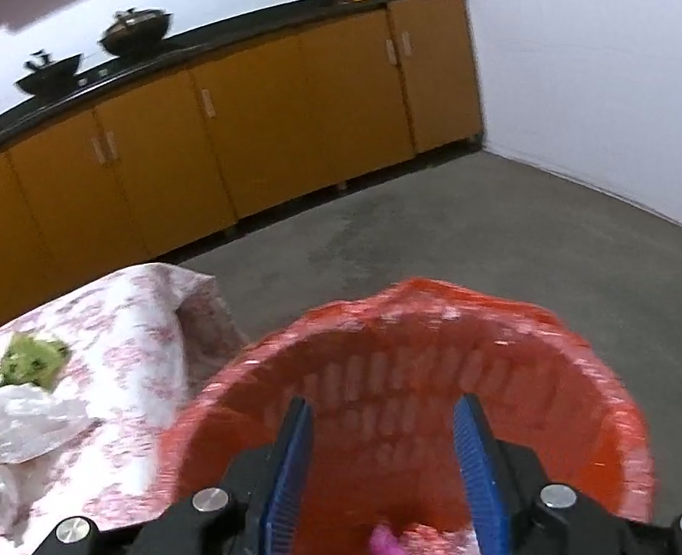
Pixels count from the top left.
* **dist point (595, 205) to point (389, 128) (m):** 0.9
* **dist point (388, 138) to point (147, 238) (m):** 1.0
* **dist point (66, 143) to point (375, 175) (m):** 1.3
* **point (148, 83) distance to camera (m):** 1.5
